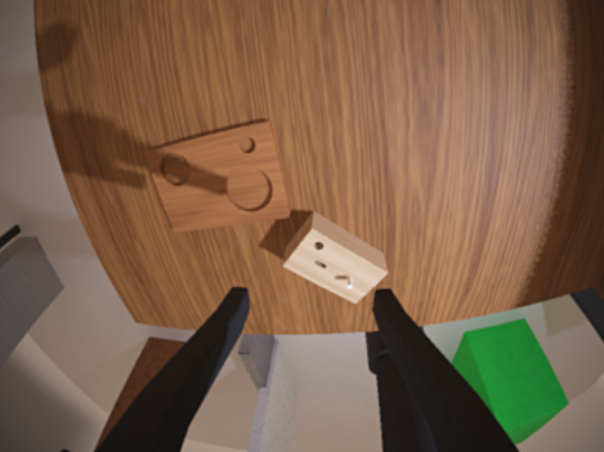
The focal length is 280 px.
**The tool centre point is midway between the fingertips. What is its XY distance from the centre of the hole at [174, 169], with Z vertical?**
13.6 centimetres

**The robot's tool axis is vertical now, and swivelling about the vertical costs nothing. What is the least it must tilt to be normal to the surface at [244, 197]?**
1°

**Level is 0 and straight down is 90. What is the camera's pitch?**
59°

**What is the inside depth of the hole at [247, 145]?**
0.6 centimetres

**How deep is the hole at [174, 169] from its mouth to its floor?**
0.8 centimetres

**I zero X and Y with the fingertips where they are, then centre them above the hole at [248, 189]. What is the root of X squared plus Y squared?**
6.3 centimetres

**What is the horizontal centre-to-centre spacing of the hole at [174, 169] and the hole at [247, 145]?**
7.6 centimetres

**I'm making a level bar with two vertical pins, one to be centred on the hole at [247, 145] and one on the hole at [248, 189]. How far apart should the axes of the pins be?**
4.0 centimetres

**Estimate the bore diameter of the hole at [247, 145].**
1.4 centimetres

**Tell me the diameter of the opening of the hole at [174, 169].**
3.3 centimetres

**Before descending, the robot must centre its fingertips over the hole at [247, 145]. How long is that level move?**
7.5 centimetres

